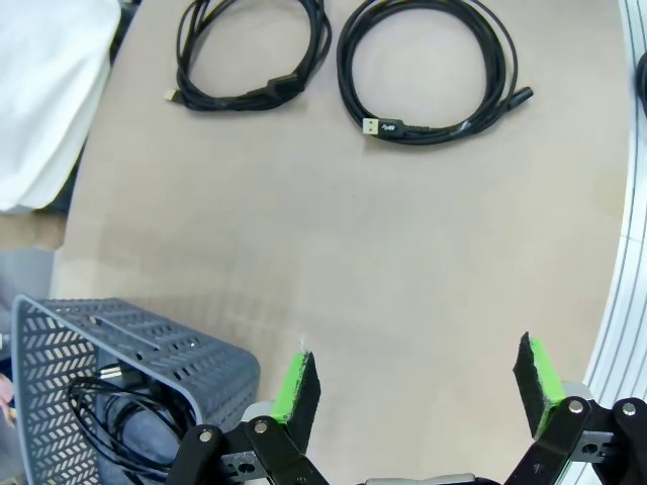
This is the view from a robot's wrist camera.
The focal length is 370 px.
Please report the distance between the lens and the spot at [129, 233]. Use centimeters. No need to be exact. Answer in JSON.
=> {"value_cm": 36}
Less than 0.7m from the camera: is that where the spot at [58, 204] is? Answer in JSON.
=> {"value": true}
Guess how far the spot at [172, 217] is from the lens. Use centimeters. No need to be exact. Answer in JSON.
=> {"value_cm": 35}
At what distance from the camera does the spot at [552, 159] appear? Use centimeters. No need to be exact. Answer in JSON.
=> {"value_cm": 28}
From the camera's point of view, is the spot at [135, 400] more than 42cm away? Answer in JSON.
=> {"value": false}
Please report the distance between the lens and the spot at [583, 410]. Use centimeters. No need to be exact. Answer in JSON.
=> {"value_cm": 7}
